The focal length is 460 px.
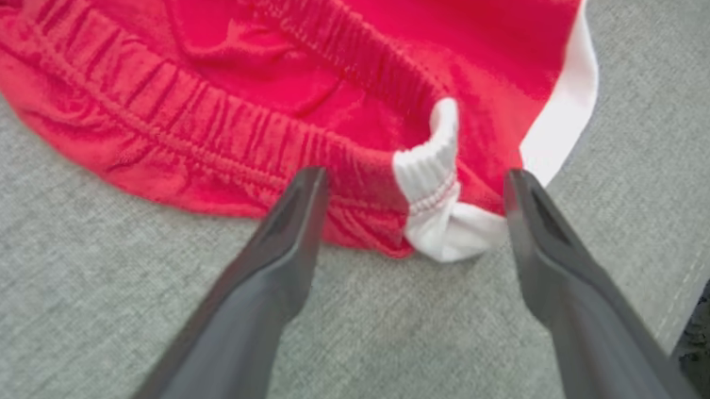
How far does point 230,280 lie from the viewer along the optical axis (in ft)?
0.253

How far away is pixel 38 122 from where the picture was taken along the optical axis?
11.0 centimetres

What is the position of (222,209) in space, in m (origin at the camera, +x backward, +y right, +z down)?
(-0.113, -0.031, 0.002)

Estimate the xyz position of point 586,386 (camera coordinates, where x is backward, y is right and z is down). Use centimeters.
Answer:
(-6.6, 3.4, 2.7)

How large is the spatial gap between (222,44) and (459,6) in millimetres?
65

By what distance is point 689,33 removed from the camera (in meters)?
0.162

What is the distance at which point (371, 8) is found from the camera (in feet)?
0.419

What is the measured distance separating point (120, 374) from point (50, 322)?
0.018m

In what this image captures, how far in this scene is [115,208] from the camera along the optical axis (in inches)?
4.32

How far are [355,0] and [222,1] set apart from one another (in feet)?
0.119

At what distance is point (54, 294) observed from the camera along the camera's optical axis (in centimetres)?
10.3

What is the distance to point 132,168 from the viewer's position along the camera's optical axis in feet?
0.365

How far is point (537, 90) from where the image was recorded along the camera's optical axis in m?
0.125

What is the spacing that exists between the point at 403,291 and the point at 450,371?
2.2cm

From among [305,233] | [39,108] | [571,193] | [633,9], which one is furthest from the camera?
[633,9]

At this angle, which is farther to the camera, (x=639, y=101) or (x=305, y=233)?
(x=639, y=101)

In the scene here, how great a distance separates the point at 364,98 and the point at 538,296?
0.220 ft

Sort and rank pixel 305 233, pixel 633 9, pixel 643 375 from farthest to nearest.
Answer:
pixel 633 9, pixel 305 233, pixel 643 375

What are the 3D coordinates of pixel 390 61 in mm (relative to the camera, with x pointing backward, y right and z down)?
(-113, 9, -35)

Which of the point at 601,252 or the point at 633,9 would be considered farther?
the point at 633,9

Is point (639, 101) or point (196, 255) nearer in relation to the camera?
point (196, 255)

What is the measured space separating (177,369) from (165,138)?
0.062 meters

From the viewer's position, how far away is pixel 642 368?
6.1cm
